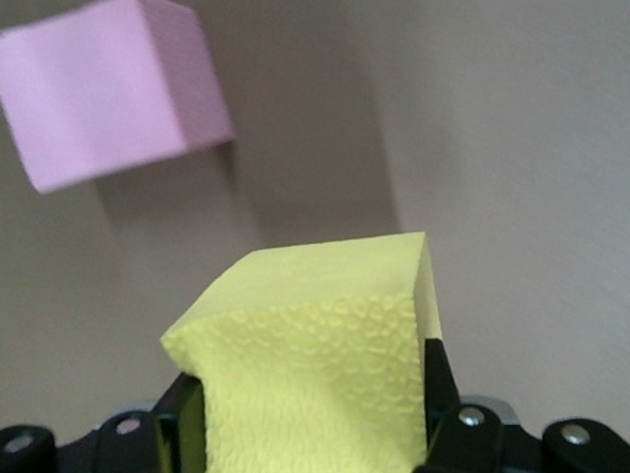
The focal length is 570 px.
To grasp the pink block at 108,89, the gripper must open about 2.3 inches.
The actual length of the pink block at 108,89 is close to 3.2 inches.
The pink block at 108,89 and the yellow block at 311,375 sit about 5.0 inches from each other.
